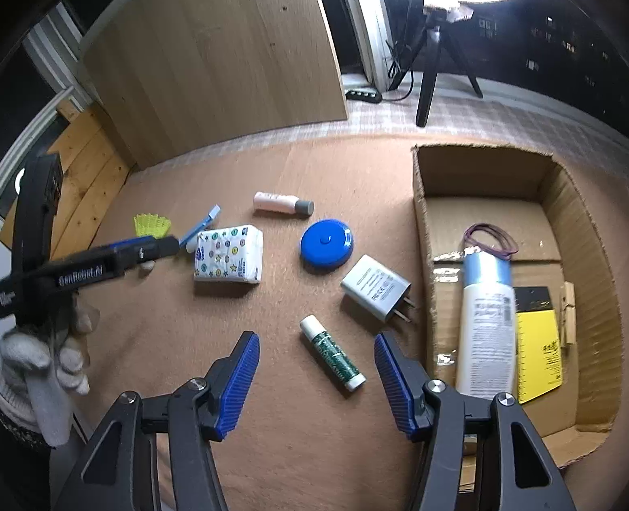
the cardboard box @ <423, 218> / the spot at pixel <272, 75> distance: 32.7 centimeters
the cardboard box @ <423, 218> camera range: 16.1 centimeters
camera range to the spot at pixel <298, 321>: 21.4 centimeters
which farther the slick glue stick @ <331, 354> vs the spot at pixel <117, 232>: The spot at pixel <117, 232>
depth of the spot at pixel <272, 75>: 31.1 centimeters
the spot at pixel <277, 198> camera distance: 26.9 centimeters
